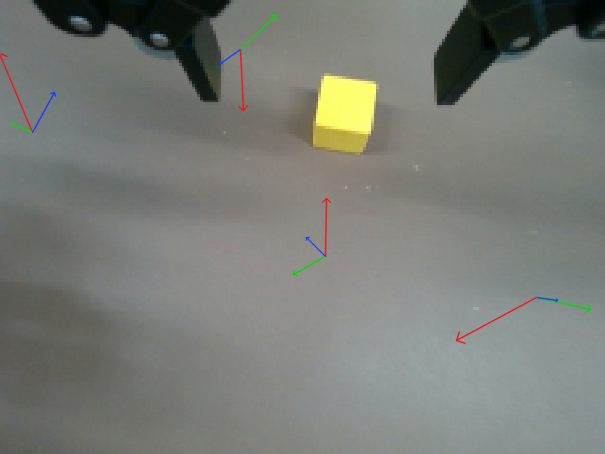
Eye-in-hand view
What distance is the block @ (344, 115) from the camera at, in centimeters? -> 32.1cm.
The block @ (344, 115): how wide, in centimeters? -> 5.1cm.
